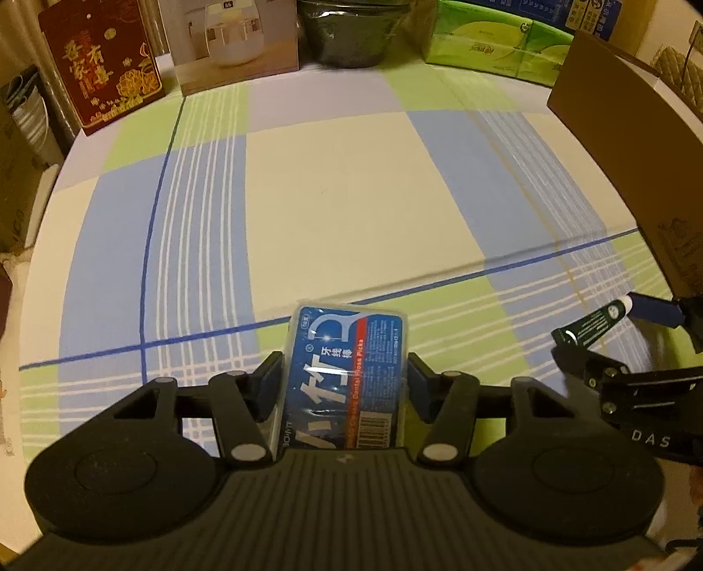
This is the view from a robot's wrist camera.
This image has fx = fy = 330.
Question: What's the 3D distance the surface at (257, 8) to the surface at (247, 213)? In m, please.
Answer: 0.204 m

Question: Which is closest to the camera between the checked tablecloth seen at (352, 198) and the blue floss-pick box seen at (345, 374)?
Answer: the blue floss-pick box

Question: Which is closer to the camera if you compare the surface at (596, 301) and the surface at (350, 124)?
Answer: the surface at (596, 301)

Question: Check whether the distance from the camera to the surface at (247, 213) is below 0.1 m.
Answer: nope

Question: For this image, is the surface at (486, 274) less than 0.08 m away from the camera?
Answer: nope

